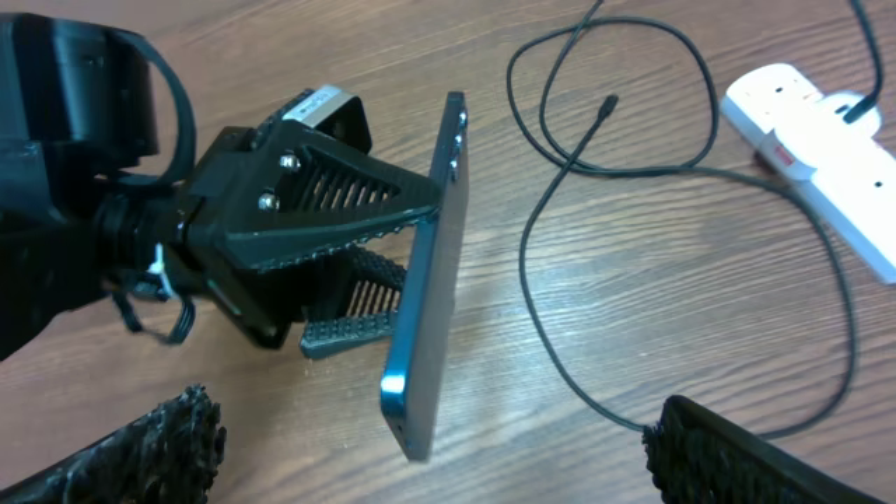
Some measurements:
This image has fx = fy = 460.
Find the depth of the white adapter @ (822,151). Give it in centimeters. Digits only. 34.4
In the left-right direction, how far is the white adapter @ (822,151) from the fingers? Give it in centimeters. Digits only. Use signs: + is left. -28.7
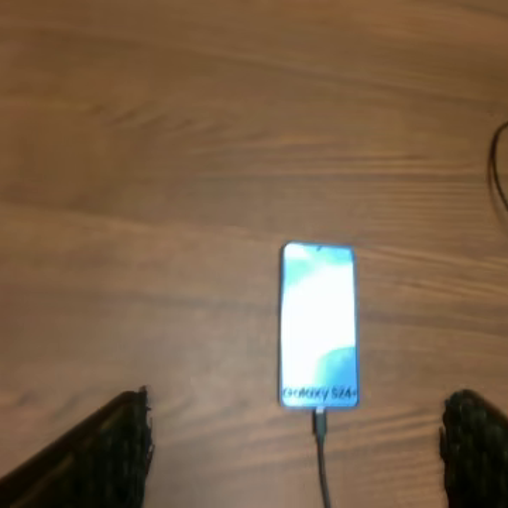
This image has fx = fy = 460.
Find the depth of the phone @ (319,343). Give it in centimeters. Digits only. 43.6
In the left-right direction, how far is the phone @ (319,343) from the fingers? Give it in centimeters. Digits only. Use signs: + is left. -3.5
